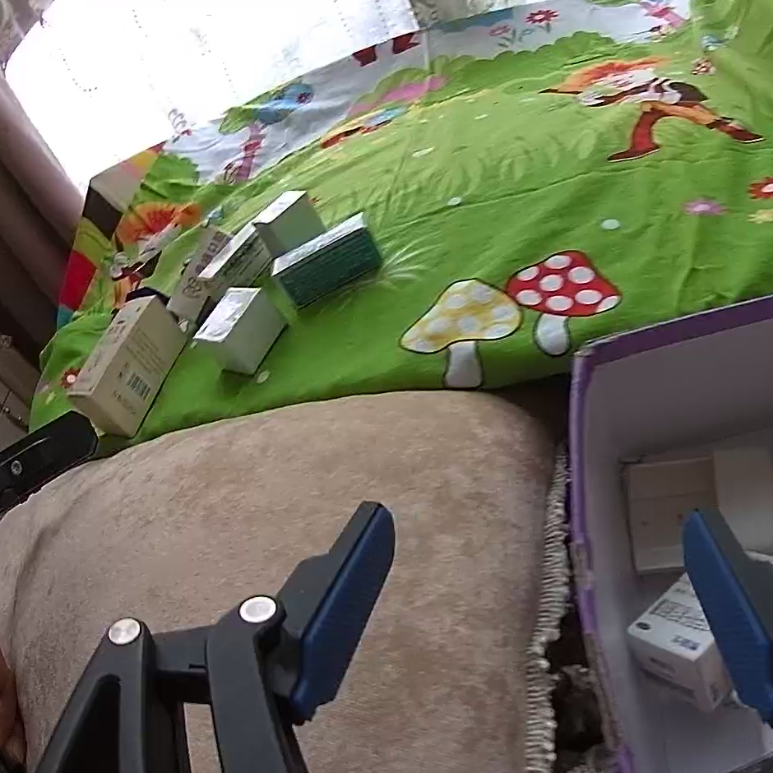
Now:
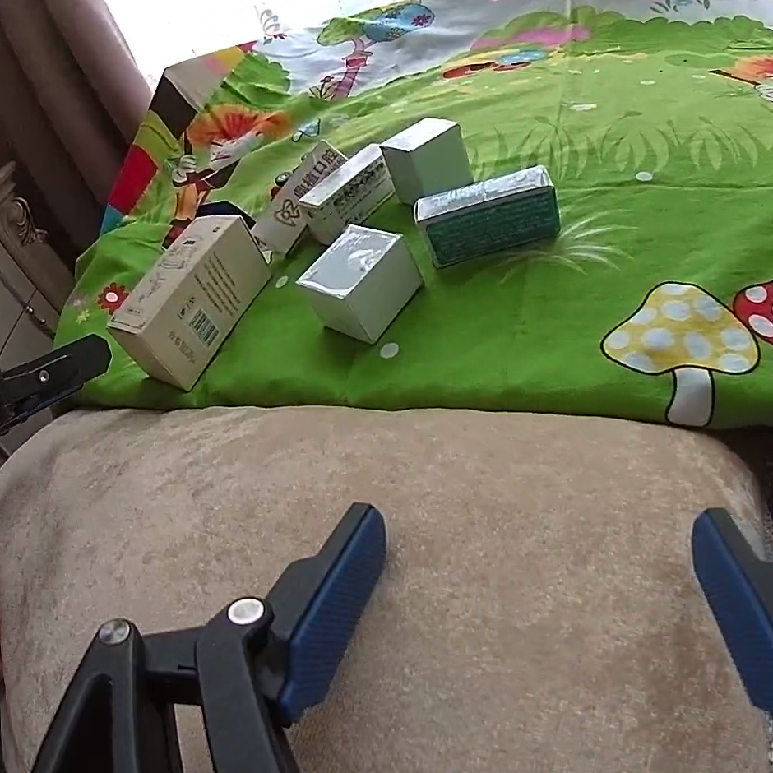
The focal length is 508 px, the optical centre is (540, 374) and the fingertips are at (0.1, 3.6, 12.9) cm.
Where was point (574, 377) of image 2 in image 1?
[376, 366]
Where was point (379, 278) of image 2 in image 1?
[249, 324]
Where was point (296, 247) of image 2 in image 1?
[204, 314]
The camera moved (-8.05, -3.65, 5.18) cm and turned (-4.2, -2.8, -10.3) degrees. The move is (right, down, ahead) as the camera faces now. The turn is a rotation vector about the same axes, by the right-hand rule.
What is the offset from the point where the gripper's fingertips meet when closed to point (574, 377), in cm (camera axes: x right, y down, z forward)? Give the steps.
Same point in image 1: (376, 366)
Lens distortion: small
Without the rotation = (376, 366) rotated by (4.2, 2.8, 10.3) degrees = (409, 302)
Disparity in x = 409 − 574 = -165 px
Pixels from centre = 409 − 540 = -131 px
Depth = (focal length × move right − pixels from centre × move ahead) ÷ disparity = (508 × (-8.05) − (-131) × 5.18) ÷ (-165) = (-4089.4 − (-678.58)) ÷ (-165) = -3410.82 ÷ (-165) = 20.7 cm
Right of the camera = (x − centre x) × depth ÷ focal length = (574 − 540) × 20.7 ÷ 508 = 1.4 cm
Down from the camera = (y − centre y) × depth ÷ focal length = (377 − 374) × 20.7 ÷ 508 = 0.1 cm
Offset = (right, down, depth) − fingertips = (1.4, 0.1, 20.7) − (0.1, 3.6, 12.9) = (1.3, -3.5, 7.8) cm
Would the fingertips close on that exact spot? no
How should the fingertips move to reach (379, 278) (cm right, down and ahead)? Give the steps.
Same point in image 1: (249, 324)
Lens distortion: too large to triangulate
Estimated depth ≈ 22.4 cm
Right of the camera ≈ -7.5 cm
Down from the camera ≈ -4.4 cm
Offset = (right, down, depth) − fingertips = (-7.5, -4.4, 22.4) − (0.1, 3.6, 12.9) = (-7.6, -8.0, 9.5) cm
Would the fingertips close on that exact spot? no
